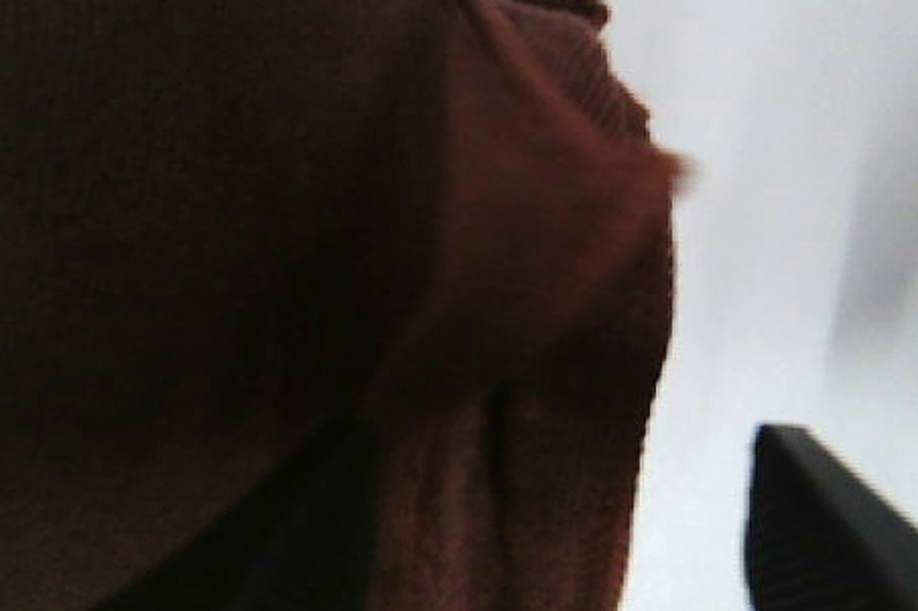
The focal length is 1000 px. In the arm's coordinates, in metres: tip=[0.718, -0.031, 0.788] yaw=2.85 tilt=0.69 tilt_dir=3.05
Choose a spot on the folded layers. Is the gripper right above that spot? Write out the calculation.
Folded layers: at (226, 238)
Where the gripper would land: (341, 362)
Offset right in the picture ≈ -0.025 m
Offset up in the picture ≈ 0.028 m
Picture right, in the arm's axes = (cos(yaw), sin(yaw)) = (cos(2.85), sin(2.85)) = (-0.958, 0.287)
Picture up, in the arm's axes = (-sin(yaw), cos(yaw)) = (-0.287, -0.958)
Move = offset right × picture right + offset up × picture up = -0.025 × (-0.958, 0.287) + 0.028 × (-0.287, -0.958) = (0.016, -0.034) m
Target = tip + move = (0.718, -0.031) + (0.016, -0.034) = (0.734, -0.065) m
Length of the move = √(0.016² + (-0.034)²) = 0.038 m
Lined up (within 0.02 m)? 0.038 ≥ 0.02, so no
